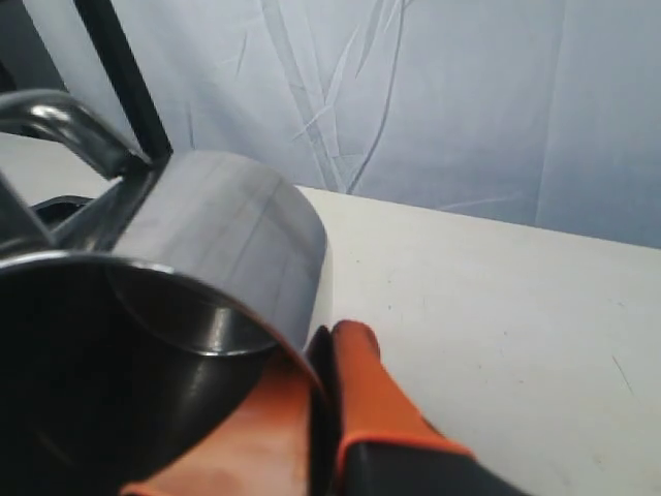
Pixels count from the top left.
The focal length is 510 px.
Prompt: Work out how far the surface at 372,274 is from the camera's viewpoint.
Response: About 49 cm.

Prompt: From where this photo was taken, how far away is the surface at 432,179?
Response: About 63 cm.

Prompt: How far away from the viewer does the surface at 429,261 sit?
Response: About 49 cm.

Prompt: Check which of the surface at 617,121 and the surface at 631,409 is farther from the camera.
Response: The surface at 617,121.

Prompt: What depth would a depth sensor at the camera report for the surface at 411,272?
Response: About 48 cm.

